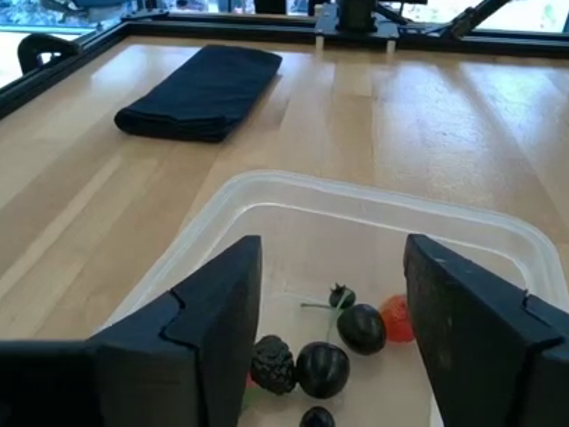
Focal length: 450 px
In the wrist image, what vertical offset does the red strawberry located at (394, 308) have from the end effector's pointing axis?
Down: 9.8 centimetres.
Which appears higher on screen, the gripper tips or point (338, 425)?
The gripper tips.
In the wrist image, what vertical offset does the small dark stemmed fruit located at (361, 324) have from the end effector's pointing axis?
Down: 9.8 centimetres.
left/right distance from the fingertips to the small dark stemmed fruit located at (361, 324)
Right: 2.5 centimetres.
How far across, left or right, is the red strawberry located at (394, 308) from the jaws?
Right: 4.5 centimetres.
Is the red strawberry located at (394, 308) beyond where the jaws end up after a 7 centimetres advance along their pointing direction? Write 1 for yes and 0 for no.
1
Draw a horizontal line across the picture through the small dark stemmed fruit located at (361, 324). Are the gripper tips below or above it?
Above.
